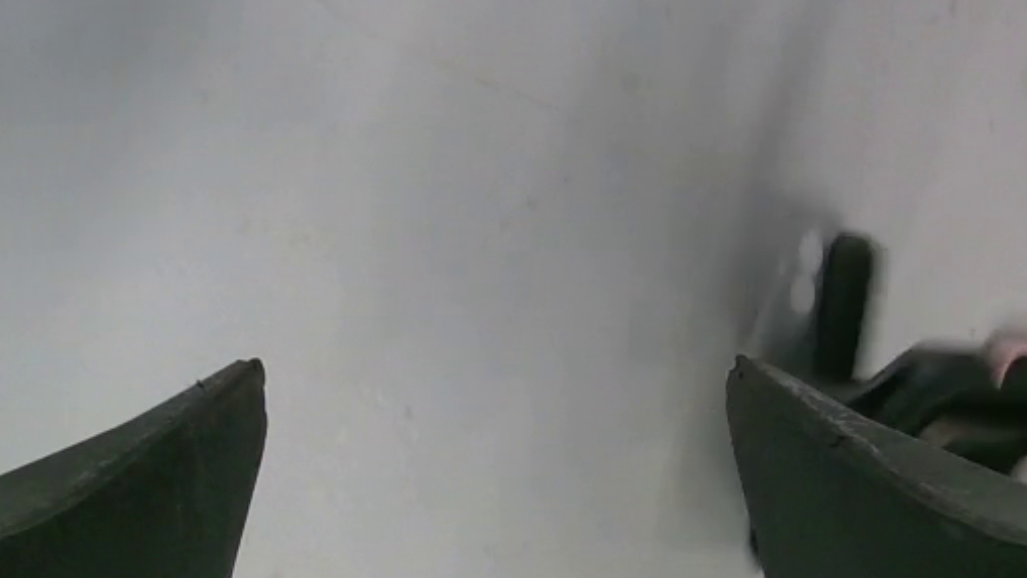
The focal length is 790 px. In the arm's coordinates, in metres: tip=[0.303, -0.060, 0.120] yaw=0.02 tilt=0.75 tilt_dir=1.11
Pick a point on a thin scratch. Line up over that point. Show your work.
Thin scratch: pixel (340, 15)
Spot straight below the gripper: (357, 267)
Gap right in the image: about -0.002 m
Gap up in the image: about 0.074 m
Image right, in the arm's axes = (cos(yaw), sin(yaw)) = (cos(0.02), sin(0.02)) = (1.000, 0.020)
Image up, in the arm's axes = (-sin(yaw), cos(yaw)) = (-0.020, 1.000)
Move = gap right * image right + gap up * image up = -0.002 * (1.000, 0.020) + 0.074 * (-0.020, 1.000) = (-0.003, 0.074) m
Goal = tip + move = (0.303, -0.060) + (-0.003, 0.074) = (0.300, 0.014) m
Distance to move = sqrt((-0.003)^2 + 0.074^2) = 0.074 m
Lined up already (within 0.02 m)? 0.074 >= 0.02, so no
